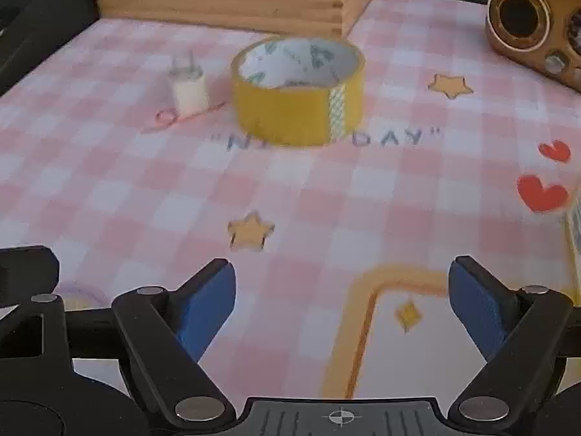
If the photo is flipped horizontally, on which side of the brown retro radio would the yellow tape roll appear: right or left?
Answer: right
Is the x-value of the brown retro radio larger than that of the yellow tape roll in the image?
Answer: yes
